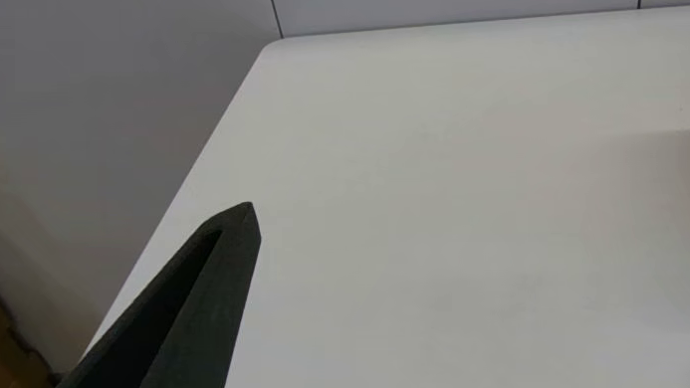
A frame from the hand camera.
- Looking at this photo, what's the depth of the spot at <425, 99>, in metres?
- That's 0.586 m.
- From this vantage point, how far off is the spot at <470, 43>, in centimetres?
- Approximately 66.9 cm.
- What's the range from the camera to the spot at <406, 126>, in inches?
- Somewhere near 21.9 in.
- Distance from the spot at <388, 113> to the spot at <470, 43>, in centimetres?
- They're about 15.6 cm apart.
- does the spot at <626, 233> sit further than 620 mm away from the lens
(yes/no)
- No.
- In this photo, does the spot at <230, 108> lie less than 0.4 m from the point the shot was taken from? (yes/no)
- No.
